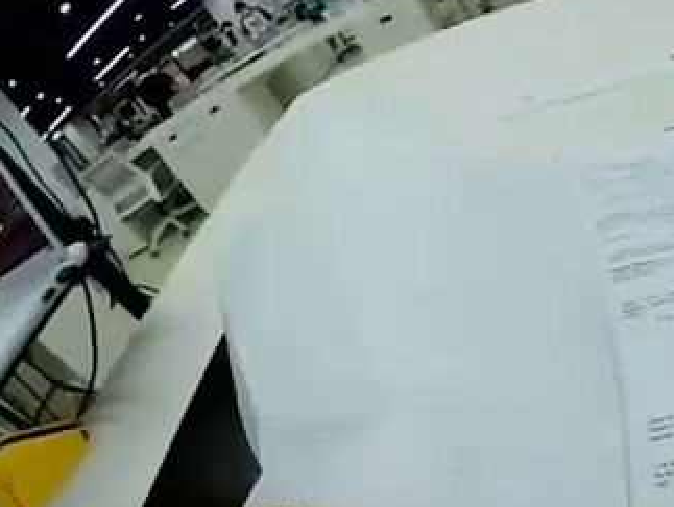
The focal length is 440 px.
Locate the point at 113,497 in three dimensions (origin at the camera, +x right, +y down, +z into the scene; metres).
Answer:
(-0.172, 0.187, 0.272)

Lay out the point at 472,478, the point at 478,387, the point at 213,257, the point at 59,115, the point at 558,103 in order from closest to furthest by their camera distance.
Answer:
the point at 472,478
the point at 478,387
the point at 558,103
the point at 213,257
the point at 59,115

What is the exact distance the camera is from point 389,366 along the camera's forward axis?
0.799 ft

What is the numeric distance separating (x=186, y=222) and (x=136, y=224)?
40.9 centimetres

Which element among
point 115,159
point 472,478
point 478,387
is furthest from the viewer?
point 115,159

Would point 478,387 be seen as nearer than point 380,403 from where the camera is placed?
Yes

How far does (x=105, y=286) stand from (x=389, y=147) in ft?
1.396

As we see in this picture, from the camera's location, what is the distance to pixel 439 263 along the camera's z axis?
0.290 m

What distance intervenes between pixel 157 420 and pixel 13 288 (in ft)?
1.019

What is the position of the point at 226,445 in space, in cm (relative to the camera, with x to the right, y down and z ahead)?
(-7.1, 12.5, 26.1)

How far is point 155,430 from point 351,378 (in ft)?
0.592

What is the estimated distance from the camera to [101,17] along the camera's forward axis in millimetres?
4477

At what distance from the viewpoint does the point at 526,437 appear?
164 mm

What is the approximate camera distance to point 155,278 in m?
2.897

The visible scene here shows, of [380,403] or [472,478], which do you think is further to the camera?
[380,403]

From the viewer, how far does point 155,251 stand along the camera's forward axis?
3.280m

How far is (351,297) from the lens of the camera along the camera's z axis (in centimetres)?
31.5

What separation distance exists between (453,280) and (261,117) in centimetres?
250.8

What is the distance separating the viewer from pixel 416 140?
482mm

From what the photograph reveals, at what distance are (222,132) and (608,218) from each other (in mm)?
2590

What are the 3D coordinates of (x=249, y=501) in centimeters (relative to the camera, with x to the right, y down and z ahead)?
(-4.6, 13.7, 21.3)

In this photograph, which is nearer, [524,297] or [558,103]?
[524,297]

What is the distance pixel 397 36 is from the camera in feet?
6.828
